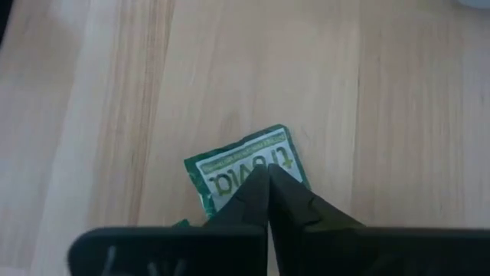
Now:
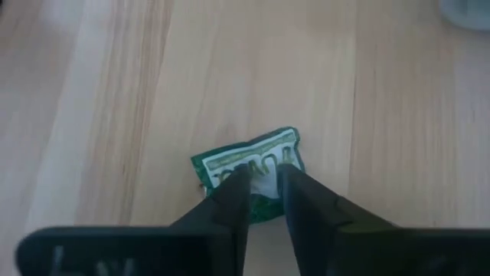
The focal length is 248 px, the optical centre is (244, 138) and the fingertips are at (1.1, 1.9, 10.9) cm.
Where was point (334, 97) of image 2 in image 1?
[337, 92]
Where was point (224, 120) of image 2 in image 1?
[228, 116]
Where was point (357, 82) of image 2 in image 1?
[360, 74]
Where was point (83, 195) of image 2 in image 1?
[95, 195]
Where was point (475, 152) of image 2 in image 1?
[481, 142]
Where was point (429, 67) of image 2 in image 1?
[436, 55]
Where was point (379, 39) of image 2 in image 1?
[384, 30]
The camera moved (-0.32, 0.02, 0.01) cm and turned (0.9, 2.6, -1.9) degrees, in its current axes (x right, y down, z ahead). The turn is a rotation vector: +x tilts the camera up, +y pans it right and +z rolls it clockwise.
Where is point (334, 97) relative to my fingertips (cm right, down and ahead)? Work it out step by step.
Same point in image 1: (337, 92)
Lens distortion: small
Without the rotation = (337, 92) rotated by (-0.9, -2.6, 1.9) degrees = (326, 100)
Shift in x = 326 - 334 = -8 px, too small to triangulate
Depth by eye ≈ 10.5 cm
Right of the camera = (x - centre x) × depth / focal length = (334 - 244) × 10.5 / 248 = 3.8 cm
Down from the camera = (y - centre y) × depth / focal length = (97 - 138) × 10.5 / 248 = -1.7 cm
Offset = (right, down, depth) - fingertips = (3.8, -1.7, 10.5) - (1.1, 1.9, 10.9) = (2.7, -3.6, -0.4) cm
Between the fingers? no
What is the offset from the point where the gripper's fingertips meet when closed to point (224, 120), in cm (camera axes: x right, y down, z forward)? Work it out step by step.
Same point in image 1: (228, 116)
Lens distortion: small
Without the rotation = (228, 116) rotated by (-0.9, -2.6, 1.9) degrees = (217, 119)
Shift in x = 217 - 224 = -7 px, too small to triangulate
Depth by eye ≈ 10.5 cm
Right of the camera = (x - centre x) × depth / focal length = (224 - 244) × 10.5 / 248 = -0.8 cm
Down from the camera = (y - centre y) × depth / focal length = (120 - 138) × 10.5 / 248 = -0.8 cm
Offset = (right, down, depth) - fingertips = (-0.8, -0.8, 10.5) - (1.1, 1.9, 10.9) = (-1.9, -2.7, -0.4) cm
Between the fingers? no
